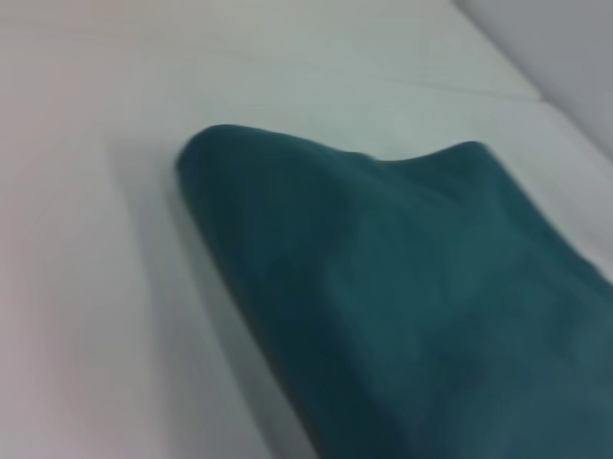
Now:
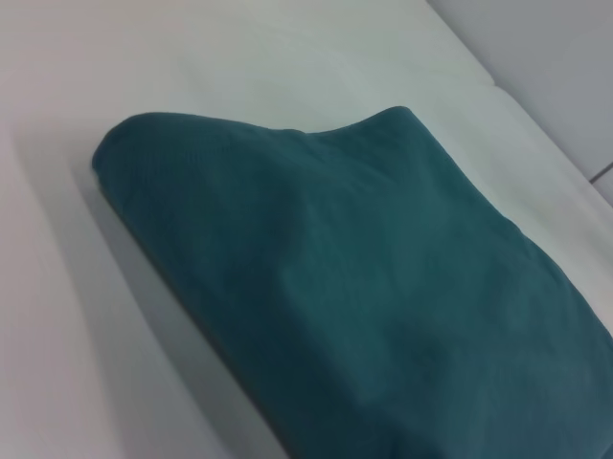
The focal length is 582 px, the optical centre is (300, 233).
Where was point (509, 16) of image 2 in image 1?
[563, 25]
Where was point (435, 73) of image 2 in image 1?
[486, 93]
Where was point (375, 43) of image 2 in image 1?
[421, 67]
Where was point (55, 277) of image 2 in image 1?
[75, 397]
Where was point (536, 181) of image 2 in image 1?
[602, 206]
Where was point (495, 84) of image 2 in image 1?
[551, 97]
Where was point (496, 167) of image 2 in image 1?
[558, 195]
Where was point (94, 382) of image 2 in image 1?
out of view
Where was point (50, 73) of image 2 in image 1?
[75, 149]
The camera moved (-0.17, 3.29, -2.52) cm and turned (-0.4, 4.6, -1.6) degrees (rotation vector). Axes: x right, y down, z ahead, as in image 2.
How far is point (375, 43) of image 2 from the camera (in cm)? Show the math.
Same point in image 1: (421, 67)
Lens distortion: small
Without the rotation = (421, 67) rotated by (0.4, -4.6, 1.6) degrees = (378, 68)
Shift in y = 68 - 43 = 25 px
Pixels from centre = 68 - 233 = -165 px
Depth = (focal length * move down - pixels from centre * move ahead) / shift = (582 * 3.29 - (-165) * (-2.52)) / 25 = (1914.78 - 415.8) / 25 = 1498.98 / 25 = 60.0 cm
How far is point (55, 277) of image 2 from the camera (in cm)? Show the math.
Same point in image 1: (75, 397)
Lens distortion: small
Without the rotation = (75, 397) rotated by (0.4, -4.6, 1.6) degrees = (15, 391)
Shift in y = 391 - 277 = 114 px
Pixels from centre = 391 - 233 = 158 px
Depth = (focal length * move down - pixels from centre * move ahead) / shift = (582 * 3.29 - 158 * (-2.52)) / 114 = (1914.78 - (-398.16)) / 114 = 2312.94 / 114 = 20.3 cm
